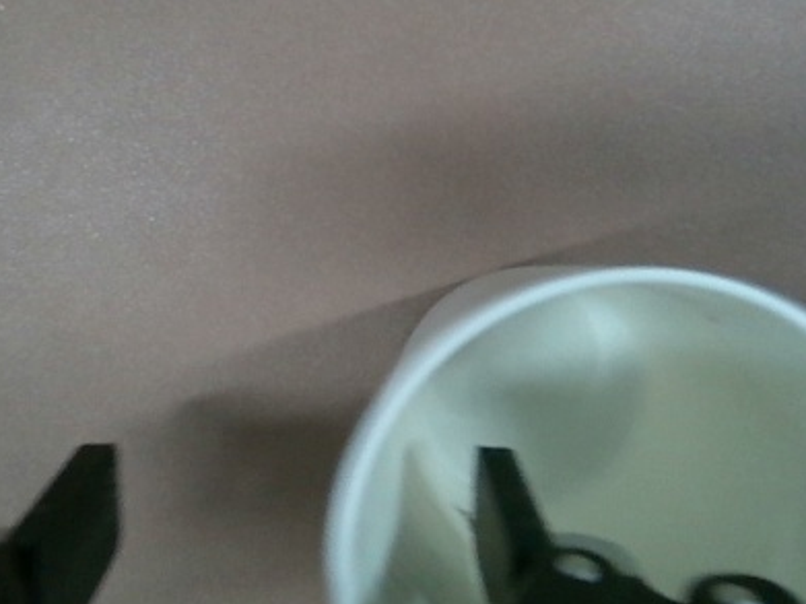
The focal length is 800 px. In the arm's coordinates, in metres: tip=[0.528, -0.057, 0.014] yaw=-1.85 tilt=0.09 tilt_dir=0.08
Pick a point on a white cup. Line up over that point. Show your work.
White cup: at (693, 423)
Going straight down, the gripper lands at: (303, 472)
Offset right in the picture ≈ 0.085 m
Offset up in the picture ≈ 0.014 m
Picture right, in the arm's axes = (cos(yaw), sin(yaw)) = (cos(-1.85), sin(-1.85)) = (-0.276, -0.961)
Picture up, in the arm's axes = (-sin(yaw), cos(yaw)) = (0.961, -0.276)
Move = offset right × picture right + offset up × picture up = 0.085 × (-0.276, -0.961) + 0.014 × (0.961, -0.276) = (-0.010, -0.086) m
New position = tip + move = (0.528, -0.057) + (-0.010, -0.086) = (0.518, -0.143) m
Distance to move = √((-0.010)² + (-0.086)²) = 0.087 m
Lined up to begin with (within 0.02 m)? 0.087 ≥ 0.02, so no
